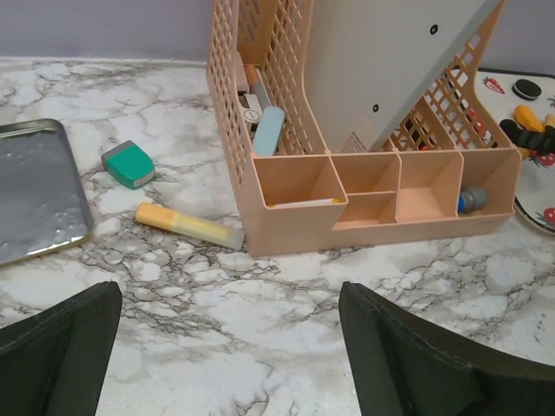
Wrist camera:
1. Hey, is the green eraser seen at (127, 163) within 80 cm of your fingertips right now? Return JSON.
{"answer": true}
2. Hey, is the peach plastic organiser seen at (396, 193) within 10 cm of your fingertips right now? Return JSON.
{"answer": false}
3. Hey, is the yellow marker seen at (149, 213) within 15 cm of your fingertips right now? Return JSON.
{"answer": false}
